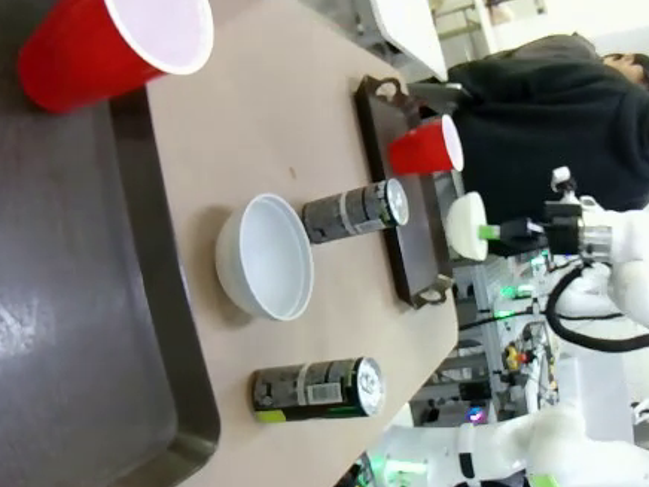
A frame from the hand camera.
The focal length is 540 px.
- Given the point at x=176, y=167 and the point at x=224, y=94, return the one closer to the camera.
- the point at x=176, y=167
- What's the camera's distance to the point at x=45, y=300?
- 31.2 cm
- please estimate depth for the point at x=320, y=261
- 63.2 cm
- Is the point at x=427, y=294 or the point at x=564, y=24 the nearer one?
- the point at x=427, y=294
- The point at x=0, y=370 — depth?
- 27.3 cm
- How much distance lies between the point at x=320, y=261 and the point at x=224, y=94, point to point?
- 22.3 cm
